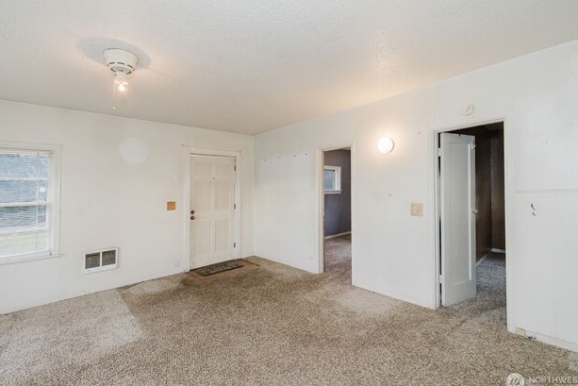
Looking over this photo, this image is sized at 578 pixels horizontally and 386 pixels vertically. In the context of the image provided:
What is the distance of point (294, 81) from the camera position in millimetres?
2728

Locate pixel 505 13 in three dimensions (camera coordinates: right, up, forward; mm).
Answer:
(1372, 1132, 1707)

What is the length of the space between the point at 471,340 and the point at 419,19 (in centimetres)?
256

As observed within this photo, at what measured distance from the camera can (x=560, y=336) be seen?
2.14m

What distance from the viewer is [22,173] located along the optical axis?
3.25 m

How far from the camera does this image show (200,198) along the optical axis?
4.69 m

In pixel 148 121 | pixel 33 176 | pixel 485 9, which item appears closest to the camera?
pixel 485 9

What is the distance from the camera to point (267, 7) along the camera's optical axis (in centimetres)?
161

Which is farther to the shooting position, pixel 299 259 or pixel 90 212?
pixel 299 259

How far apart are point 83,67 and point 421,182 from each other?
342 cm

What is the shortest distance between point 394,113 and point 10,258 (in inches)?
186

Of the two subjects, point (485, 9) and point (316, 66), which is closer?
point (485, 9)

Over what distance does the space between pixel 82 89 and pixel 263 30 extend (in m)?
2.20

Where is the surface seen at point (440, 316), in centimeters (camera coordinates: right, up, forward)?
(155, -126, 274)

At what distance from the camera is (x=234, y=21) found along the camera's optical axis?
5.71ft

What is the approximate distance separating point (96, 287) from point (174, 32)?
136 inches

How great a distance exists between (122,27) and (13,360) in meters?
2.68

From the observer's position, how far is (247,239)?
17.3ft

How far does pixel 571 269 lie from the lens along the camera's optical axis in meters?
2.09

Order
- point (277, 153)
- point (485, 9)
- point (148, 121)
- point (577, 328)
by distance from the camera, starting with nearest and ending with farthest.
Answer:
point (485, 9), point (577, 328), point (148, 121), point (277, 153)

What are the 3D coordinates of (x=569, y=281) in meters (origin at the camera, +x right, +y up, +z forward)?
(2.19, -0.69, 2.10)

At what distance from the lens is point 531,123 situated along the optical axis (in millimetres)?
2264

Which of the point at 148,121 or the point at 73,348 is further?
the point at 148,121
